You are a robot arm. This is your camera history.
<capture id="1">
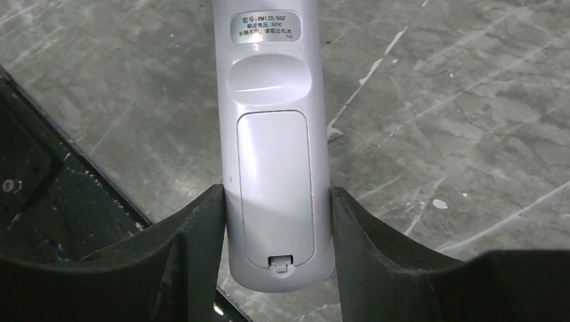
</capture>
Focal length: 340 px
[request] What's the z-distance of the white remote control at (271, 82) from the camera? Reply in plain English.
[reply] The distance between the lens and the white remote control at (271, 82) is 132 millimetres.
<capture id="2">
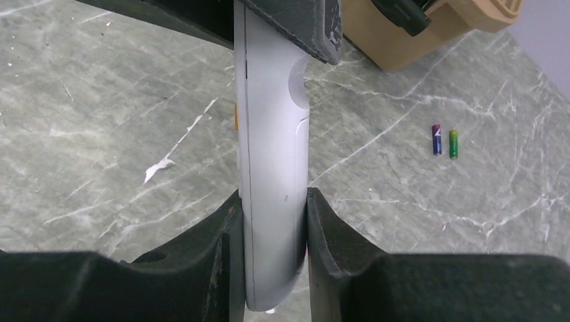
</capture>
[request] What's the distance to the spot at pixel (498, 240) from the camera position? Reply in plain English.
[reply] The z-distance from the camera to the spot at pixel (498, 240) is 495 millimetres.
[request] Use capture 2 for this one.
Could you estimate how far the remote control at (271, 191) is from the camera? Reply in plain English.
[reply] From the look of it, the remote control at (271, 191) is 109 millimetres from the camera.
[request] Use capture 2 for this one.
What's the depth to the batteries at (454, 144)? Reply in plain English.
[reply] The image puts the batteries at (454, 144) at a depth of 486 millimetres.
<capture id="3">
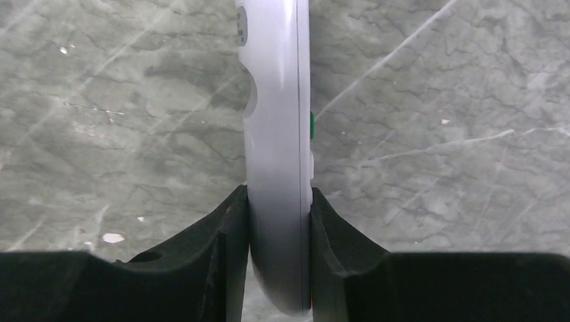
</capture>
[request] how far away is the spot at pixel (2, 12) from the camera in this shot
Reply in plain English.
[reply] The spot at pixel (2, 12) has a depth from the camera of 116 millimetres.
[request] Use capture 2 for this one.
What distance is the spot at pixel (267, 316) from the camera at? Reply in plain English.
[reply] From the look of it, the spot at pixel (267, 316) is 337 millimetres from the camera.
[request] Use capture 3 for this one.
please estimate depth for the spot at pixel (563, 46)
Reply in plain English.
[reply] The spot at pixel (563, 46) lies at roughly 173 millimetres from the camera.
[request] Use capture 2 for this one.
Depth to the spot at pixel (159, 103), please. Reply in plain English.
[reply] The distance between the camera and the spot at pixel (159, 103) comes out to 333 millimetres.
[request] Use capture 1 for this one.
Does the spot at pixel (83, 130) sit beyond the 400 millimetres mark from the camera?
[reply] no
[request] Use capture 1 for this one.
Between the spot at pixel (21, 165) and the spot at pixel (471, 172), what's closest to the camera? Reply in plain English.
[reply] Of the spot at pixel (21, 165) and the spot at pixel (471, 172), the one in front from the camera's view is the spot at pixel (471, 172).
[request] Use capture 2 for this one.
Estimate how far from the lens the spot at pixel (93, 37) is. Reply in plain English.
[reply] The depth of the spot at pixel (93, 37) is 320 millimetres.
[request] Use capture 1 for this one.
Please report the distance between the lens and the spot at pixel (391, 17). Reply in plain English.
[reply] The distance between the lens and the spot at pixel (391, 17) is 225 millimetres.
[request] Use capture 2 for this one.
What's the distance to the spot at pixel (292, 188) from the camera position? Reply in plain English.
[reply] From where the picture was taken, the spot at pixel (292, 188) is about 112 millimetres away.
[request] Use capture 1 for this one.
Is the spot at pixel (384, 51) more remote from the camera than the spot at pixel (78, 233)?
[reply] no
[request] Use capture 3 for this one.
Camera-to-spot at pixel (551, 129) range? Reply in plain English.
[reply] The spot at pixel (551, 129) has a depth from the camera of 192 millimetres.
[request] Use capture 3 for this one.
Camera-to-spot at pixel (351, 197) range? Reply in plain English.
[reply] The z-distance from the camera to the spot at pixel (351, 197) is 176 millimetres.
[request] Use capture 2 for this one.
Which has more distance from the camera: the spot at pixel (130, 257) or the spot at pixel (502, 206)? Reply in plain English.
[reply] Of the spot at pixel (502, 206) and the spot at pixel (130, 257), the one farther from the camera is the spot at pixel (502, 206).
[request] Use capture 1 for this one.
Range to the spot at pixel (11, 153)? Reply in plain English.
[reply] From where the picture was taken, the spot at pixel (11, 153) is about 283 millimetres away.
